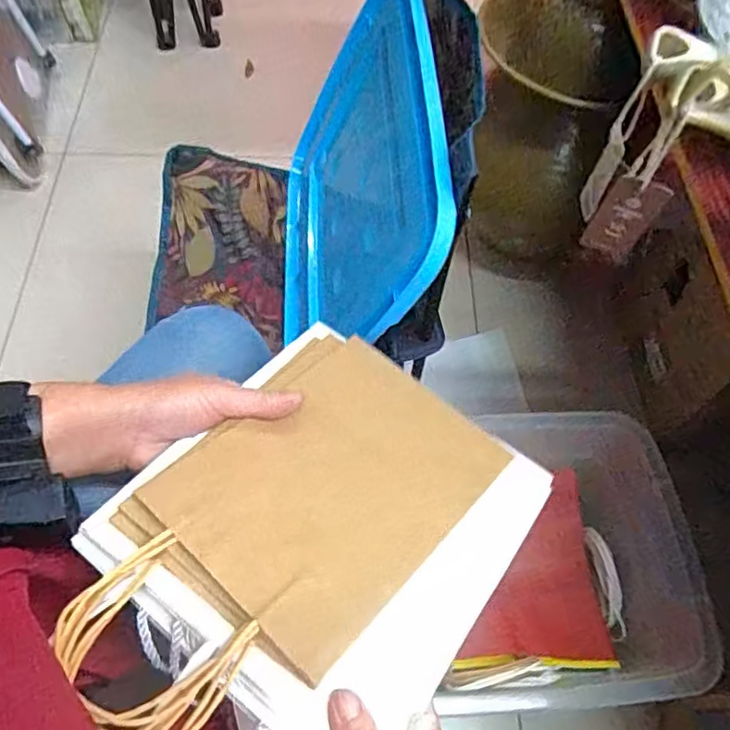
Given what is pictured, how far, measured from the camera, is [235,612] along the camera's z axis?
1.052ft

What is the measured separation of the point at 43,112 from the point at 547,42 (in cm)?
106.9

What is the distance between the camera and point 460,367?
42.08 inches

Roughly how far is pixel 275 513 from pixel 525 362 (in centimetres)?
84.5

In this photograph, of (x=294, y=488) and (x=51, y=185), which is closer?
(x=294, y=488)

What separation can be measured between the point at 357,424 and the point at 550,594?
49.4cm

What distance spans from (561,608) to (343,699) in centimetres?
53.6

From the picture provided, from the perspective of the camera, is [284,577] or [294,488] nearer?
[284,577]

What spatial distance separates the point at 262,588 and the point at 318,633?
0.127 ft

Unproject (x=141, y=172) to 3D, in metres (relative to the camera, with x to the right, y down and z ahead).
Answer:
(-0.468, -0.399, 1.282)

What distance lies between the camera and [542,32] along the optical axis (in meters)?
0.863

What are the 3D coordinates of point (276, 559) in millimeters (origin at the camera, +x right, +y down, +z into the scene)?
(-51, 111, 341)

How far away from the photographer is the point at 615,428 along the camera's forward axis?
741mm

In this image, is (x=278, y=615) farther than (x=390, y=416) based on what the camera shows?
No

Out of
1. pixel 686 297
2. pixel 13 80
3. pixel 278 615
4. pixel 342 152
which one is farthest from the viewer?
pixel 13 80

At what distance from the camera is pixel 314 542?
357 millimetres

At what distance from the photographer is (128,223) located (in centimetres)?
124.0

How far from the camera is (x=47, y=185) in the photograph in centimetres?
122.1

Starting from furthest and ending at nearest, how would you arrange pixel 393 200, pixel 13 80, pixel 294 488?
pixel 13 80 → pixel 393 200 → pixel 294 488

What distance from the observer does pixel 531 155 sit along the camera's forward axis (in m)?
0.998

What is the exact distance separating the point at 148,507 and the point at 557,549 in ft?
2.040

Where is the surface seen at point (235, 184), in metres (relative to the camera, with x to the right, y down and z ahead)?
(-0.171, -0.235, 0.813)

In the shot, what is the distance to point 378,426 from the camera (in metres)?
0.425
